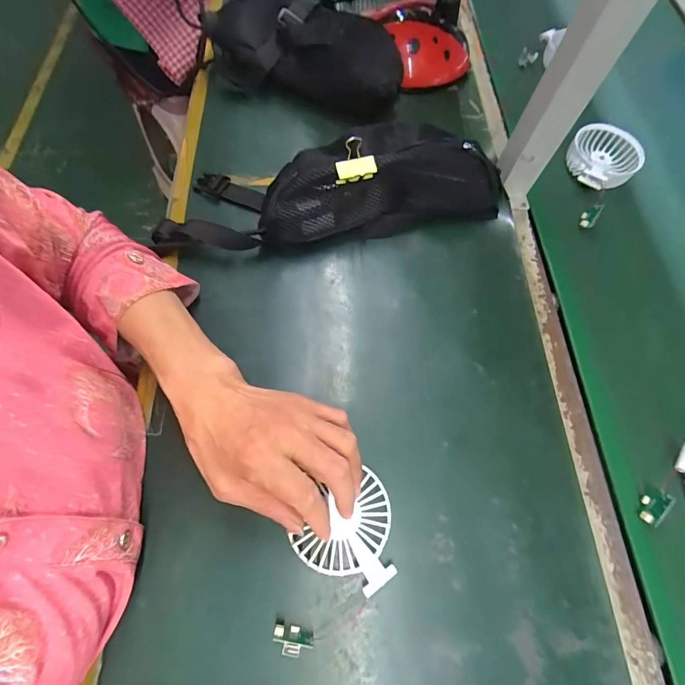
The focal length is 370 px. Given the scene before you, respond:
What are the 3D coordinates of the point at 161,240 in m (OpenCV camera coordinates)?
(-0.202, -0.115, 0.421)

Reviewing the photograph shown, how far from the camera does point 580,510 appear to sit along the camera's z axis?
0.330m

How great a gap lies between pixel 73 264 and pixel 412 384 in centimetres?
31.6

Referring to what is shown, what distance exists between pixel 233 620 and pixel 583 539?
0.975 ft

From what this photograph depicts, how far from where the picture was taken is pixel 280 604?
0.307m

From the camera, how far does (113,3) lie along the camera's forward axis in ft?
2.270

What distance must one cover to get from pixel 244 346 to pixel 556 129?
38.9 centimetres

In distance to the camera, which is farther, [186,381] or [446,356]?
[446,356]

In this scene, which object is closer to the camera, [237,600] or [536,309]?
[237,600]

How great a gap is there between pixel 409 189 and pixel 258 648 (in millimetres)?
446

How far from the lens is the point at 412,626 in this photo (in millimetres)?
301

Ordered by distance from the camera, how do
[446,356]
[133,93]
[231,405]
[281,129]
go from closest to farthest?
1. [231,405]
2. [446,356]
3. [281,129]
4. [133,93]

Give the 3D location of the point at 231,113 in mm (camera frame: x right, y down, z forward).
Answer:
(-153, -318, 517)

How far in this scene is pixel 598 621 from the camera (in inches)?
11.72

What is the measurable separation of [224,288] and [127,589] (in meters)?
0.279

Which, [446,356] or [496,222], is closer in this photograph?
[446,356]

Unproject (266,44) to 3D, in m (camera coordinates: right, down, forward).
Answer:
(-0.099, -0.391, 0.485)

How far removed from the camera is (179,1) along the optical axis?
0.517m

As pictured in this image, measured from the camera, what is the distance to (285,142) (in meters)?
0.508

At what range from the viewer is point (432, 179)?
16.21 inches

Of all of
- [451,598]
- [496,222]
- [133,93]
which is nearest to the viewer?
[451,598]

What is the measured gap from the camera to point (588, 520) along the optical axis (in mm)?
330
